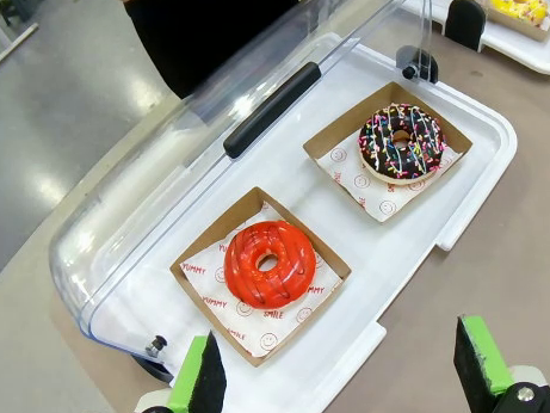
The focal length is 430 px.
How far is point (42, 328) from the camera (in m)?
1.29
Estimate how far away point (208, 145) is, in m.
0.30
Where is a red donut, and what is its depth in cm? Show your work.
Position in the image: (276, 287)
Edges: (224, 264), (315, 264)
Span in pixels = 315 - 224 = 91 px
Real span ≈ 9.0 cm
Depth = focal length * real span / span in pixels = 430 * 9.0 / 91 = 42.5 cm
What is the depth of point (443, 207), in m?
0.45
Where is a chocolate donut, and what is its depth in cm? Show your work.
Position in the image: (403, 122)
Edges: (367, 119), (437, 168)
Span in pixels = sqrt((437 - 367)^2 + (168 - 119)^2) = 85 px
Real span ≈ 9.3 cm
Depth = focal length * real span / span in pixels = 430 * 9.3 / 85 = 47.0 cm
